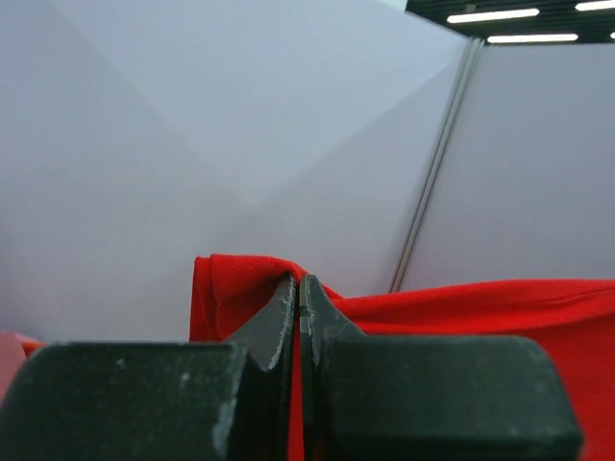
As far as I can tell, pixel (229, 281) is one hundred fifty-one millimetres from the camera.
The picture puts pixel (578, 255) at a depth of eight hundred twenty-six millimetres.
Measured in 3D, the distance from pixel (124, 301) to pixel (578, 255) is one thousand thirty-four millimetres.
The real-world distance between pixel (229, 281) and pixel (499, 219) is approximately nine hundred ninety-one millimetres.
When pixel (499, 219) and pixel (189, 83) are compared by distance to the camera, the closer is pixel (189, 83).
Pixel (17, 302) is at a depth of seven hundred seventy-three millimetres.
